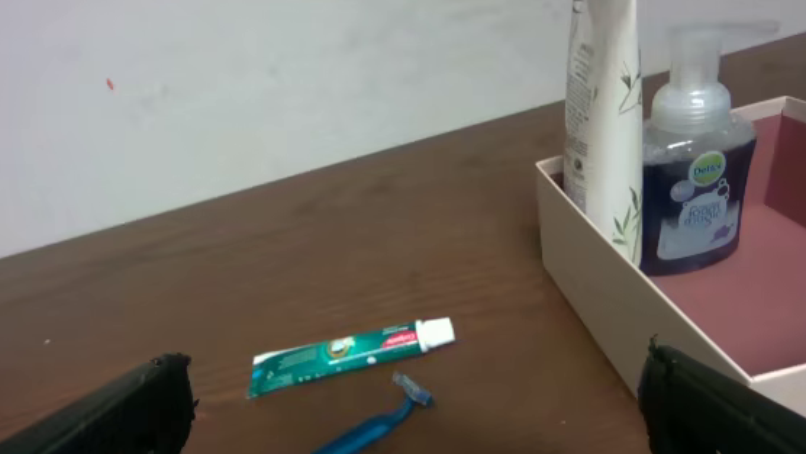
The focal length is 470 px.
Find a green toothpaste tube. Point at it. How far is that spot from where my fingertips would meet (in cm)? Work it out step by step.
Where the fingertips would meet: at (402, 373), depth ≈ 9.5 cm
Green toothpaste tube: at (350, 354), depth ≈ 31.6 cm
Ahead = object depth - fingertip depth = 31.6 - 9.5 = 22.1 cm
Right of the fingertips ≈ -3.7 cm
Down from the fingertips ≈ 6.5 cm
Distance = sqrt(ahead^2 + right^2 + down^2) = sqrt(22.1^2 + (-3.7)^2 + 6.5^2) = 23.3 cm
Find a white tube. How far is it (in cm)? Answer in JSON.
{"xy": [605, 105], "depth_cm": 24.1}
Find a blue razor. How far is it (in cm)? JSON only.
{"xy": [373, 428], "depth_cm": 27.5}
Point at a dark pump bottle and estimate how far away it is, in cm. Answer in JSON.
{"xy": [695, 163], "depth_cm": 28.4}
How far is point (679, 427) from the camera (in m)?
0.08
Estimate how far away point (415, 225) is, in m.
0.46
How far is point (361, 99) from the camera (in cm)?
58.6
